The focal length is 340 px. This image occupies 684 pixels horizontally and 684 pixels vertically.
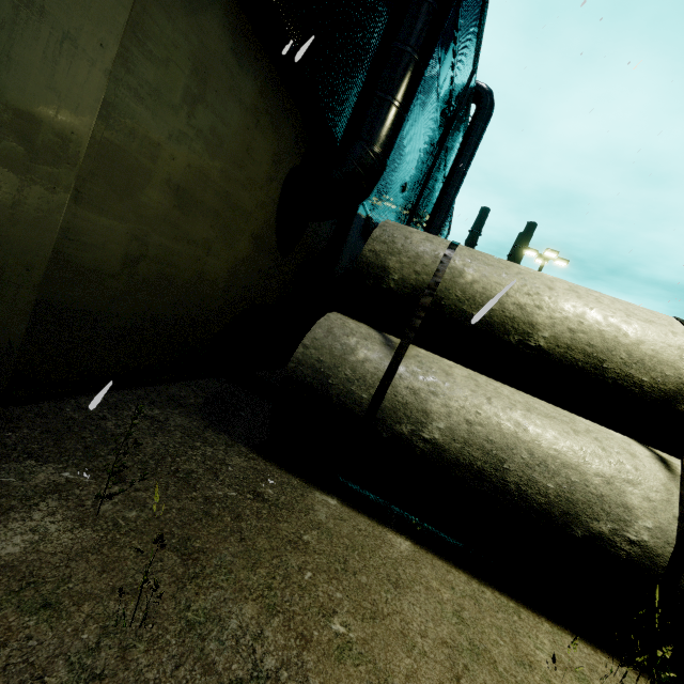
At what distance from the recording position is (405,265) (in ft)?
16.0

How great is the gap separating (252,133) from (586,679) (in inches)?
281

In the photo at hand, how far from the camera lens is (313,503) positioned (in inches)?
146

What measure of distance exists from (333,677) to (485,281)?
4.35 m

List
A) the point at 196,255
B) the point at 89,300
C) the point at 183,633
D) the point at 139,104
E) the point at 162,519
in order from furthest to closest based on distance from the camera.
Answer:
the point at 196,255 → the point at 89,300 → the point at 139,104 → the point at 162,519 → the point at 183,633

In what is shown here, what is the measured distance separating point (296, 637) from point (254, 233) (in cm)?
560

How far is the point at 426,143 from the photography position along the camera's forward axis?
571 inches

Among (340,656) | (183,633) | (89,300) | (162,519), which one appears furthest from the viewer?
(89,300)

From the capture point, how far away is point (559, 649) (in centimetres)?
310

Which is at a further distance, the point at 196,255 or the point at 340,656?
the point at 196,255

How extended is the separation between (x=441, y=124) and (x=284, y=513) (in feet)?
59.7

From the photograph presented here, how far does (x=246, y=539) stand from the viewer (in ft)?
9.30

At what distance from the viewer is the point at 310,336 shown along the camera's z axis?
434 centimetres

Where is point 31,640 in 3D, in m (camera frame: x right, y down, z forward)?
(-1.51, 1.45, 1.66)

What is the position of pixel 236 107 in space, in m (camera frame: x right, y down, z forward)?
(-1.41, -3.13, 4.57)

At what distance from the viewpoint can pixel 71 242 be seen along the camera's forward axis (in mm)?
3393

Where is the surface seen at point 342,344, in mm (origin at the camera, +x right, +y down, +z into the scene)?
(7, 34, 4293)

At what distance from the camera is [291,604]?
242cm

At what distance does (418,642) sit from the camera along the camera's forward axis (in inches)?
100

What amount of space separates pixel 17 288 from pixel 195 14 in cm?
328

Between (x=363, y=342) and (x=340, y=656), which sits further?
(x=363, y=342)

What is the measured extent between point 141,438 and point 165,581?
5.74 feet

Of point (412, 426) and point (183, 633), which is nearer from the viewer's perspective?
point (183, 633)
